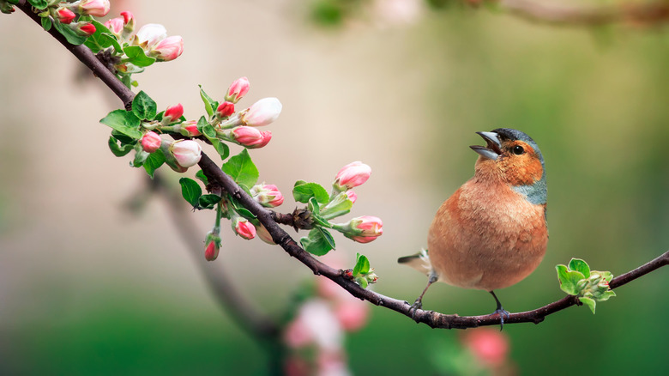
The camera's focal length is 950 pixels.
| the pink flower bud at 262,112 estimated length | 2.1 cm |
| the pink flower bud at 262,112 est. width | 1.2 cm |
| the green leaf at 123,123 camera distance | 45.6 cm |
